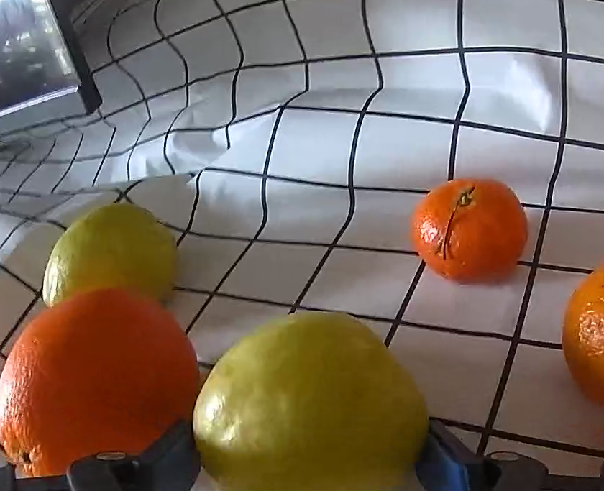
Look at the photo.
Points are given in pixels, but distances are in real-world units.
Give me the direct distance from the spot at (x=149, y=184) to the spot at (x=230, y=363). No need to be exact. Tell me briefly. About 217 mm, straight-line.
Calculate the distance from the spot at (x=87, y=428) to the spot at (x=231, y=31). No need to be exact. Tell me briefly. My estimate is 237 mm.
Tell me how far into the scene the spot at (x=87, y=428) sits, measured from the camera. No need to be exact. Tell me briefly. Around 151 mm.
